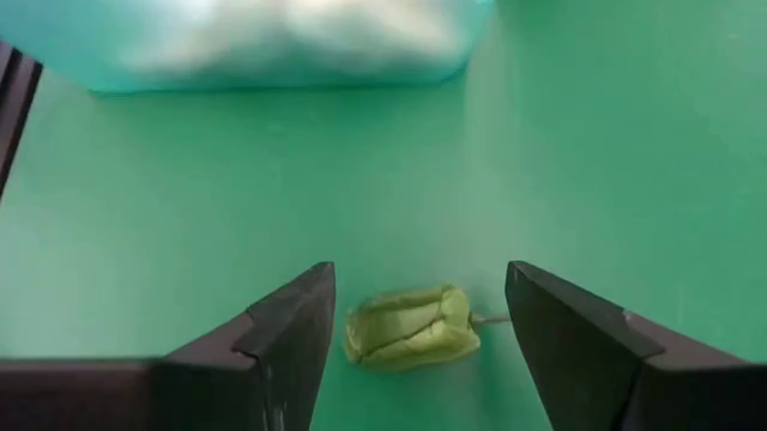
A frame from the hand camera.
To line the gripper up with the small lumpy green toy vegetable at x=411, y=326 in its own frame, it must move 0.6 inches down.
